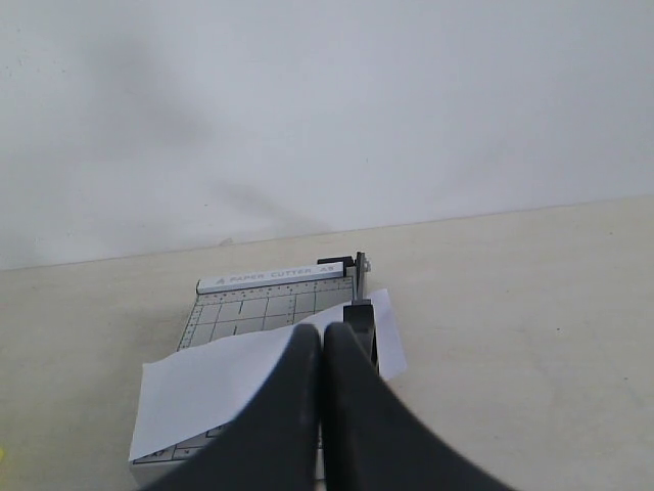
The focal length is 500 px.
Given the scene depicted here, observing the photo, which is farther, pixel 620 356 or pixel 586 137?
pixel 586 137

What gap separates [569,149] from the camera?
24.01 inches

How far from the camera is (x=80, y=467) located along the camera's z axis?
43.4 cm

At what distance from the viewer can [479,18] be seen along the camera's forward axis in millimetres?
540

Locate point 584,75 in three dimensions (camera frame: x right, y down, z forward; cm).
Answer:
(28.9, -15.7, 56.3)

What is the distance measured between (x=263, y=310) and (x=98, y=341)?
0.208m

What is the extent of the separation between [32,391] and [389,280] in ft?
1.297

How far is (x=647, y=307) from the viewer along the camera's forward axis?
0.479m

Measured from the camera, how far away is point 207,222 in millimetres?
702

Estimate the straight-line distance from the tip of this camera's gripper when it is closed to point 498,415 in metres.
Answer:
0.345

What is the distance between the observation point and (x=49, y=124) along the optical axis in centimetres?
64.1

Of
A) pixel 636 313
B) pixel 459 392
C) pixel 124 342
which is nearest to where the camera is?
pixel 459 392

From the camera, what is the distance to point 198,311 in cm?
53.3

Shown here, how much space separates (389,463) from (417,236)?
0.595 metres

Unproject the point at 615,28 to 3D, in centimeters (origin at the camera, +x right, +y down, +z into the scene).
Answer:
(30.8, -19.8, 53.5)

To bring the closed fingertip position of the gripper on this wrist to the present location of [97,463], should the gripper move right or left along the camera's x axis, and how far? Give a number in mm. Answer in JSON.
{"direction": "left", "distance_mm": 191}

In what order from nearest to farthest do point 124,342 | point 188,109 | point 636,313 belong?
point 636,313 → point 124,342 → point 188,109

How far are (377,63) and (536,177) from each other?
0.246 metres

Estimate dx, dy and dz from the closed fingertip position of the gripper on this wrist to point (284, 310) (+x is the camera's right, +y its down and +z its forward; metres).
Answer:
(-0.038, 0.060, 0.390)

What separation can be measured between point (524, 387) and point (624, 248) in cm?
23.6

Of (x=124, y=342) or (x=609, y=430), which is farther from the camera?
(x=124, y=342)

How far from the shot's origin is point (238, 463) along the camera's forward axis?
0.064 meters

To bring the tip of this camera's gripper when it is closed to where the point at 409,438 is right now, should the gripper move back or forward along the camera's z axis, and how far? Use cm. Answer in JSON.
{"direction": "back", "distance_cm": 4.8}

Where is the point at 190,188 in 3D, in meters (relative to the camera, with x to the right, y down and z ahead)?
(-0.175, -0.038, 0.675)

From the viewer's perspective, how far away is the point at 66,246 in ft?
2.429

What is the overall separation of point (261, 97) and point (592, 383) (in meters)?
0.445

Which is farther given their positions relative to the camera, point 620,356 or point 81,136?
point 81,136
